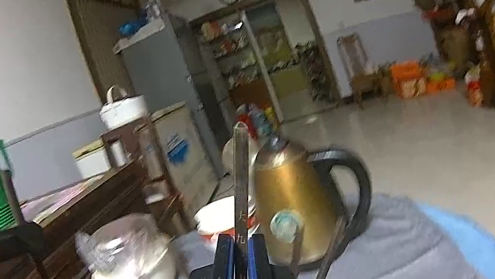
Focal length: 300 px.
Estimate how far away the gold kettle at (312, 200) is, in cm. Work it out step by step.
Actual span ~ 18.1 cm
Edges: (309, 152), (317, 260)
Span in the image = sqrt((317 - 309)**2 + (260 - 152)**2) = 108 px
Distance from the camera = focal length * actual span / span in the image = 300 * 18.1 / 108 = 50.3 cm
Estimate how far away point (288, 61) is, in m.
4.732
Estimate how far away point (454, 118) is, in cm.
237.7
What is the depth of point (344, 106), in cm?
437.1
